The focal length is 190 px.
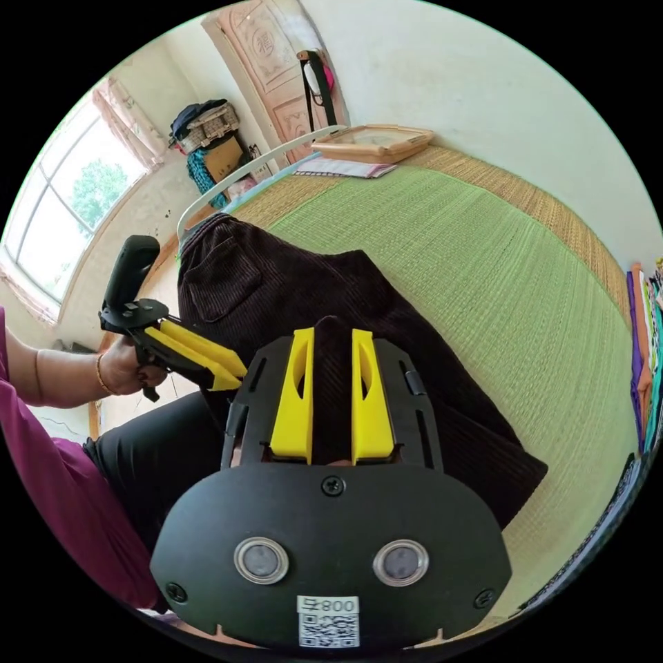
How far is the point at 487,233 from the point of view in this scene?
315 mm

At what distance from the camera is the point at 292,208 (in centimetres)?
49.6

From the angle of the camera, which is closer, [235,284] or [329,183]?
[235,284]

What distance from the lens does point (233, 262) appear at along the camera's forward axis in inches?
14.54

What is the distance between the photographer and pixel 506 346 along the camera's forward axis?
23.4 centimetres

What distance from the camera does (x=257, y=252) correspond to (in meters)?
0.375

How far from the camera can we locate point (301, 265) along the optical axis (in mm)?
339

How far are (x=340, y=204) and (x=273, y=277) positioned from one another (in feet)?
0.956

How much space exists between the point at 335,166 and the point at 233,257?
51.0cm

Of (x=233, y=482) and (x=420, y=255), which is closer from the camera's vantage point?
(x=233, y=482)

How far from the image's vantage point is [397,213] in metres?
0.392

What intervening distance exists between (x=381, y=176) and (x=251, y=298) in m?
0.536

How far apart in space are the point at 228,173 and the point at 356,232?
7.230 feet

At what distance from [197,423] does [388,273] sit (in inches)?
17.20

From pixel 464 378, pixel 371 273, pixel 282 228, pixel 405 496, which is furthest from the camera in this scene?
pixel 282 228

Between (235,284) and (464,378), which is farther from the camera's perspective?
(235,284)

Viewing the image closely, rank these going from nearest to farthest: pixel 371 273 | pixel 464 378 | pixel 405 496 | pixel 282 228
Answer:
1. pixel 405 496
2. pixel 464 378
3. pixel 371 273
4. pixel 282 228

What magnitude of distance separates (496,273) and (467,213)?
0.610 feet

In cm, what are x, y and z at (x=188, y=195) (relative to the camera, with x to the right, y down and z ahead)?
(-193.3, -186.1, 171.2)

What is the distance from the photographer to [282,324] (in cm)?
30.8

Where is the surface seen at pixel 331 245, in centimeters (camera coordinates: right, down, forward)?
(-0.9, -19.5, 39.1)

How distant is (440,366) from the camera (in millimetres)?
216

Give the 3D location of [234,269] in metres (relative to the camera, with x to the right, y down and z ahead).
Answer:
(-0.212, -0.141, 0.365)
